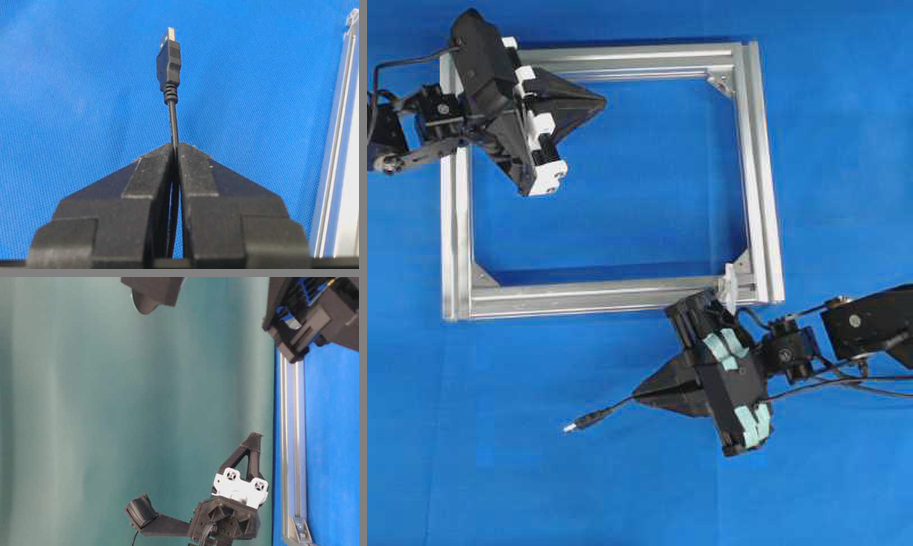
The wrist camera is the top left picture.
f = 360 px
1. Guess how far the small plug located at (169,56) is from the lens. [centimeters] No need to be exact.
Depth: 15 centimeters.
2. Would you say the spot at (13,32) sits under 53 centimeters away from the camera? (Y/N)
Y.
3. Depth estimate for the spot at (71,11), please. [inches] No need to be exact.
It's about 11 inches away.
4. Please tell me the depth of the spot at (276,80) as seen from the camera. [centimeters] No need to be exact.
It's roughly 26 centimeters from the lens.
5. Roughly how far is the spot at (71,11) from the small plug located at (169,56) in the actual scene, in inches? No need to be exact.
I'd say 6 inches.
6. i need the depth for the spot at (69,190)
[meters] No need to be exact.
That's 0.20 meters.
